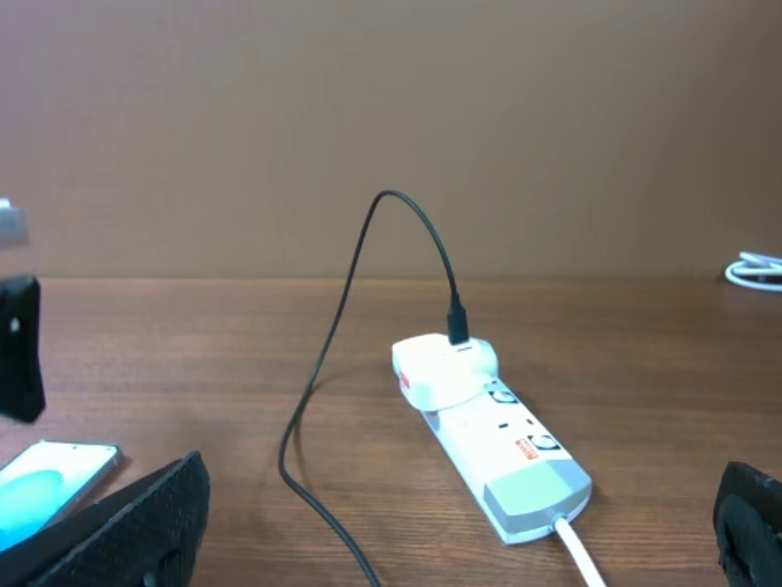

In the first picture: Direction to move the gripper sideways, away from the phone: right.
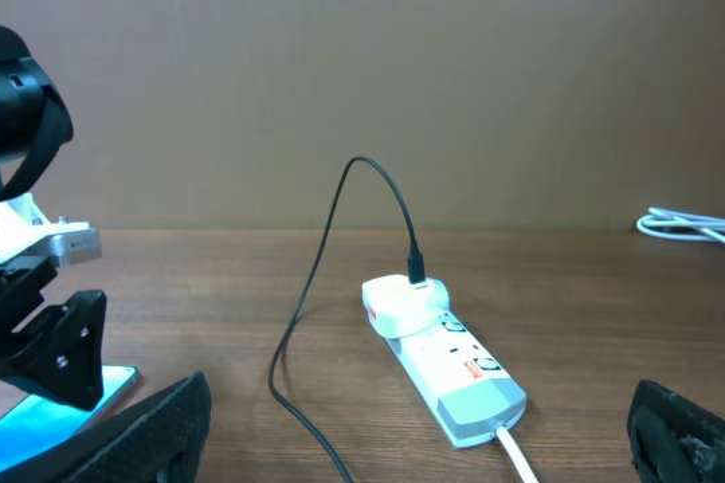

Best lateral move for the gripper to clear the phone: right.
